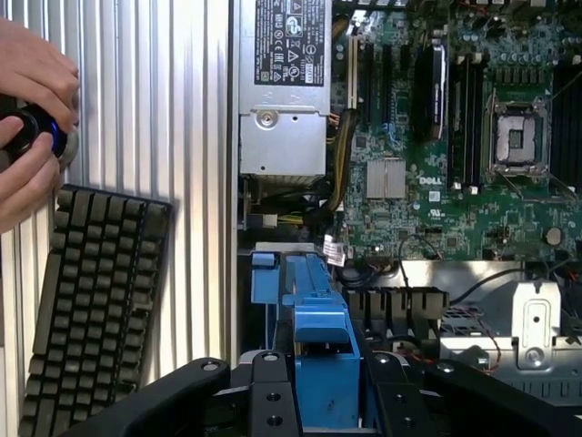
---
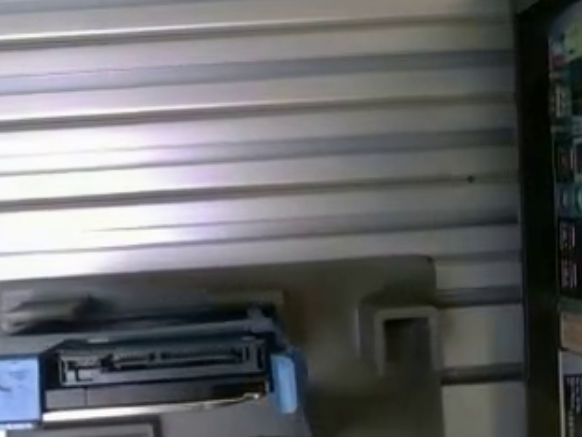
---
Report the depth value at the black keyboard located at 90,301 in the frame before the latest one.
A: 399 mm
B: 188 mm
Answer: A
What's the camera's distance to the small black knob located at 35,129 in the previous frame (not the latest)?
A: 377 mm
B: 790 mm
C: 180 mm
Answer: A
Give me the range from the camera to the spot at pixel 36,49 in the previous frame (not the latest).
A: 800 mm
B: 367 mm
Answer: B
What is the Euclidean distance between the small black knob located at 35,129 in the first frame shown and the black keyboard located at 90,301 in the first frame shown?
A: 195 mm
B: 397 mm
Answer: A
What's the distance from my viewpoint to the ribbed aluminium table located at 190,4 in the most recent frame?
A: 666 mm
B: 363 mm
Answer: B
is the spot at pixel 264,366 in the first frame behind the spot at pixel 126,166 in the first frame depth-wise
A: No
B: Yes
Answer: A
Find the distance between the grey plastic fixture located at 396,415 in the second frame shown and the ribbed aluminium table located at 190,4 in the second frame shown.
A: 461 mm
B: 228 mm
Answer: B
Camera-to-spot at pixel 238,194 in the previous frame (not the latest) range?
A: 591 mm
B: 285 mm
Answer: B
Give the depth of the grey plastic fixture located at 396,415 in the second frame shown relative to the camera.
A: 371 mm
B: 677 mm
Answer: A
